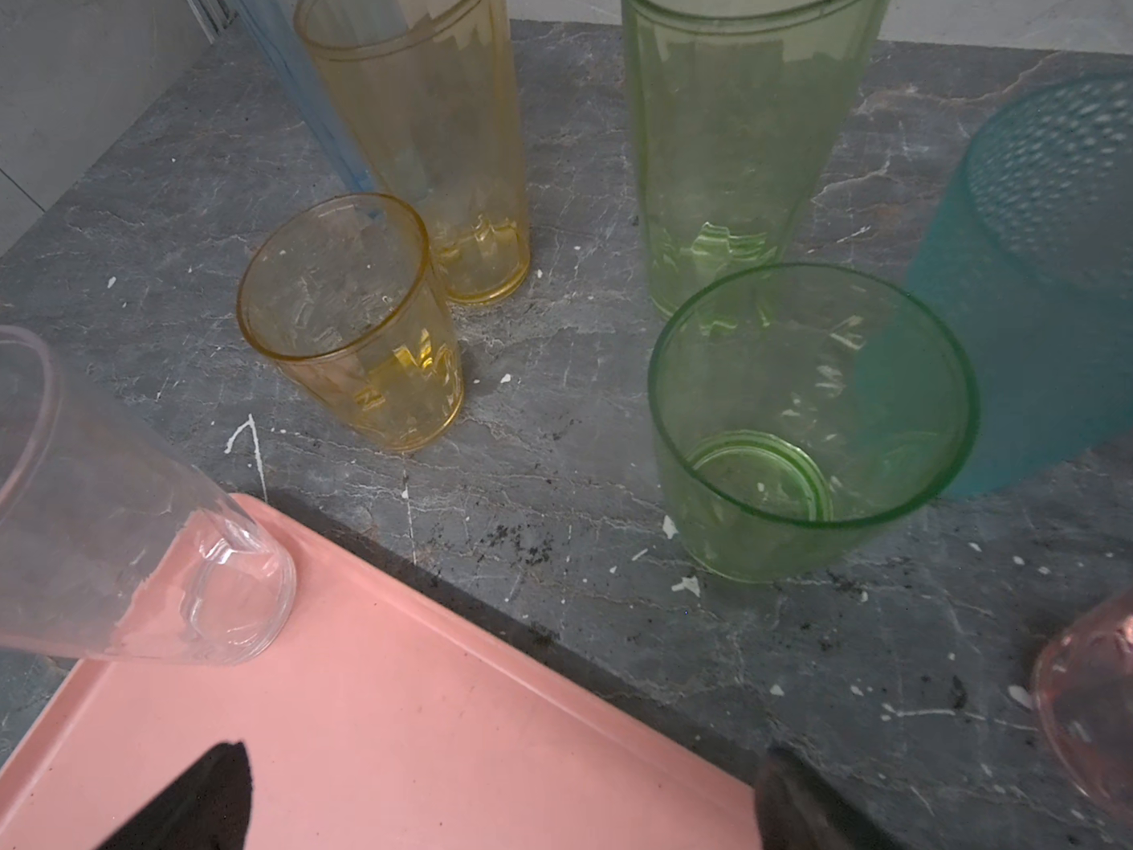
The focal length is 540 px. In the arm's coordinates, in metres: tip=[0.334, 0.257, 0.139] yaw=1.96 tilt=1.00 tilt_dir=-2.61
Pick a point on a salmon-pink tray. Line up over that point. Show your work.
Salmon-pink tray: at (467, 807)
Going straight down, the gripper lands at: (566, 776)
Error right in the image ≈ -0.038 m
Error up in the image ≈ -0.009 m
Image right, in the arm's axes = (cos(yaw), sin(yaw)) = (cos(1.96), sin(1.96)) = (-0.379, 0.925)
Image up, in the arm's axes = (-sin(yaw), cos(yaw)) = (-0.925, -0.379)
Move = error right × image right + error up × image up = -0.038 × (-0.379, 0.925) + (-0.009) × (-0.925, -0.379) = (0.023, -0.032) m
New position = tip + move = (0.334, 0.257) + (0.023, -0.032) = (0.357, 0.225) m
Distance to move = √(0.023² + (-0.032)²) = 0.039 m
Already lined up (within 0.02 m)? 0.039 ≥ 0.02, so no
